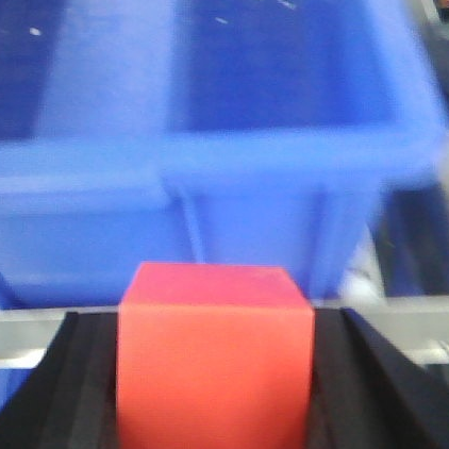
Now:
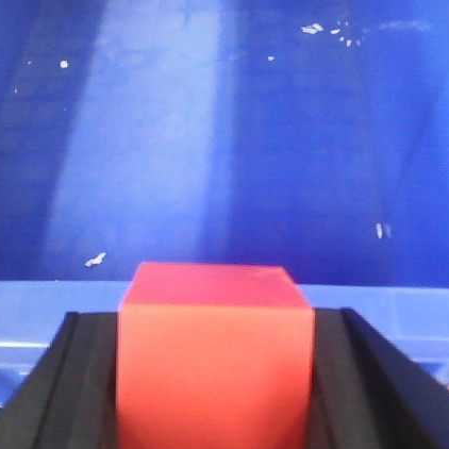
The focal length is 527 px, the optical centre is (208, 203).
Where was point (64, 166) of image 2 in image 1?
[37, 117]
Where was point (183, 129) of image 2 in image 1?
[144, 82]
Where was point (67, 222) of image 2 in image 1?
hidden
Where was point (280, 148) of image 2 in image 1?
[229, 95]
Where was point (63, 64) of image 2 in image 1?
[33, 31]
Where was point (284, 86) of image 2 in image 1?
[233, 44]
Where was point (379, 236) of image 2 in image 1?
hidden
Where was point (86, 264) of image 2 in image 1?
hidden
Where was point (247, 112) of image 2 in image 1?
[200, 66]
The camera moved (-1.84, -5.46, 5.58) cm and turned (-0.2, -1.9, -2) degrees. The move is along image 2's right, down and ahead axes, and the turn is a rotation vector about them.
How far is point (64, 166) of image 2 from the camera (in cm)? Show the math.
Match in image 1: (37, 117)
Lens distortion: small
With the camera's turn undone = (37, 117) rotated by (0.2, 1.9, 2) degrees = (59, 110)
Disparity in y = 110 - 166 = -56 px
Pixels from centre = 110 - 203 = -93 px
Depth = (focal length * move down - pixels from centre * move ahead) / disparity = (527 * (-5.46) - (-93) * 5.58) / (-56) = (-2877.42 - (-518.94)) / (-56) = -2358.48 / (-56) = 42.1 cm
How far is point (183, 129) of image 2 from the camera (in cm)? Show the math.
Match in image 1: (144, 82)
Lens distortion: small
With the camera's turn undone = (144, 82) rotated by (0.2, 1.9, 2) degrees = (166, 79)
Disparity in y = 79 - 129 = -50 px
Pixels from centre = 79 - 203 = -124 px
Depth = (focal length * move down - pixels from centre * move ahead) / disparity = (527 * (-5.46) - (-124) * 5.58) / (-50) = (-2877.42 - (-691.92)) / (-50) = -2185.5 / (-50) = 43.7 cm
